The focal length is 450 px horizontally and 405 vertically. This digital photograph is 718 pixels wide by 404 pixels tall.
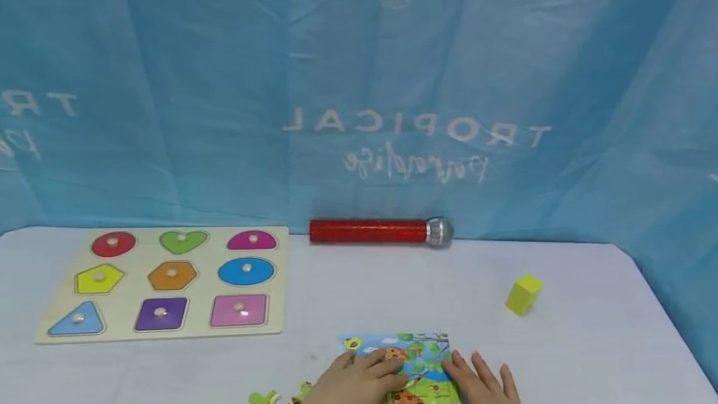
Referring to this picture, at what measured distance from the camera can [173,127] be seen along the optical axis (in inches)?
25.18

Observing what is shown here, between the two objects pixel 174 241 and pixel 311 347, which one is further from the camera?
pixel 174 241

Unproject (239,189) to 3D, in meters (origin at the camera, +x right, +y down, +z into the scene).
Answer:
(-0.179, -0.020, 0.709)

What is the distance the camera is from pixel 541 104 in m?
0.612

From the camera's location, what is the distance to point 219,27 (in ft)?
1.792

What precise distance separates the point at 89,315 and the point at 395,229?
0.437 meters

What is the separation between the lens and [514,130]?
62.6 centimetres

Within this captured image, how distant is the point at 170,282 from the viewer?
2.098 ft

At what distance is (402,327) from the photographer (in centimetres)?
60.1

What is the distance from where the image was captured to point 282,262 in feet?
2.237

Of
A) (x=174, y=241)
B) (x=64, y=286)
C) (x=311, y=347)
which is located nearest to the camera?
(x=311, y=347)

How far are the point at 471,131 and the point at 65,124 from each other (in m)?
0.537

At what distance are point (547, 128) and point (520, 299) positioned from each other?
0.884 feet

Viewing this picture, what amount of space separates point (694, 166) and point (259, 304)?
637mm

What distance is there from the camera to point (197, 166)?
678 millimetres

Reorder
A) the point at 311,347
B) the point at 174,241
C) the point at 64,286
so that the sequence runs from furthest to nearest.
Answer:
the point at 174,241, the point at 64,286, the point at 311,347

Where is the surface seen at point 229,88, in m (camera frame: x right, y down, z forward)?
(-0.160, -0.156, 0.596)

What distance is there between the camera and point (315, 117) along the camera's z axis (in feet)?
2.051

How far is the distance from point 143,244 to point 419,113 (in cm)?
45.8

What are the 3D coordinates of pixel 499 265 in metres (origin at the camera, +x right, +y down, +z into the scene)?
(0.223, 0.112, 0.699)

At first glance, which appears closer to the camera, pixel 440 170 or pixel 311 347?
pixel 311 347

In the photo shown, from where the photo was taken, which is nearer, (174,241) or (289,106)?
(289,106)

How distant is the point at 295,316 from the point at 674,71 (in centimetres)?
60.3
